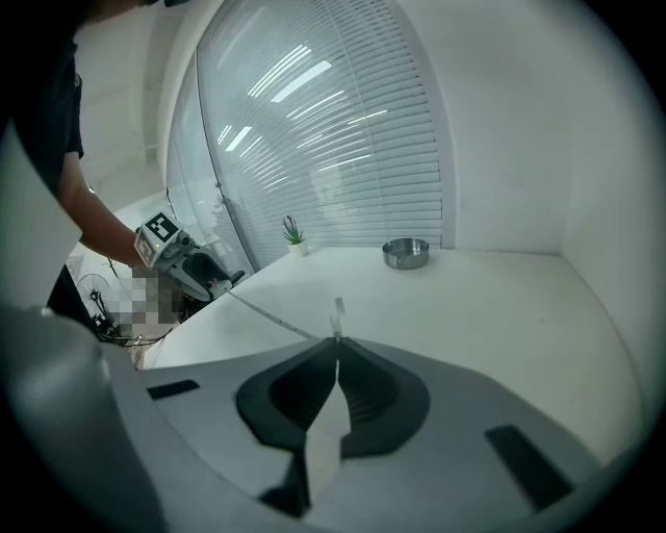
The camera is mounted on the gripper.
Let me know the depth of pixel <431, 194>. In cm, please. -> Roughly 33.7cm from the viewpoint.
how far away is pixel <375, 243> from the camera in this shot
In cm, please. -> The depth is 48.2cm.
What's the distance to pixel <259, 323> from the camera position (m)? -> It's 0.262m away.
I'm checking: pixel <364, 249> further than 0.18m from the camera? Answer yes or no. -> Yes.
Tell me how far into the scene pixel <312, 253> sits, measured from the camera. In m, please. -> It's 0.519m away.
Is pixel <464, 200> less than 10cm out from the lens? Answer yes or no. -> No.
